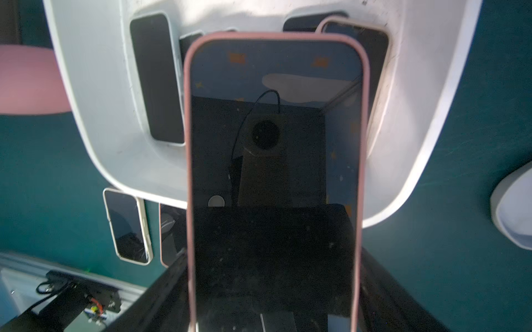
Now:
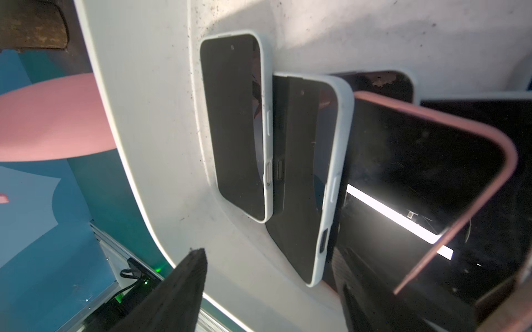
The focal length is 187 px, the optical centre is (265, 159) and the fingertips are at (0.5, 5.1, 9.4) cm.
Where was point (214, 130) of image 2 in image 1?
[144, 86]
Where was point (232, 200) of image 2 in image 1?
[160, 138]
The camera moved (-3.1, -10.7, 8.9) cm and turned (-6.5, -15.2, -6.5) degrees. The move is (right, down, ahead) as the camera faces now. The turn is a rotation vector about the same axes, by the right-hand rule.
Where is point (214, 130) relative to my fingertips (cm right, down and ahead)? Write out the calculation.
In image 1: (144, 86)
Lens distortion: small, but non-square pixels can throw off triangulation
Estimated depth ≈ 16.4 cm
Right of the camera = (x - centre x) × depth / focal length = (214 - 265) × 16.4 / 187 = -4.5 cm
Down from the camera = (y - centre y) × depth / focal length = (130 - 159) × 16.4 / 187 = -2.5 cm
Offset = (right, down, depth) - fingertips = (-4.5, -2.5, 16.4) - (0.5, 5.1, 9.4) = (-5.0, -7.6, 7.0) cm
Is that point where the fingertips would close? no
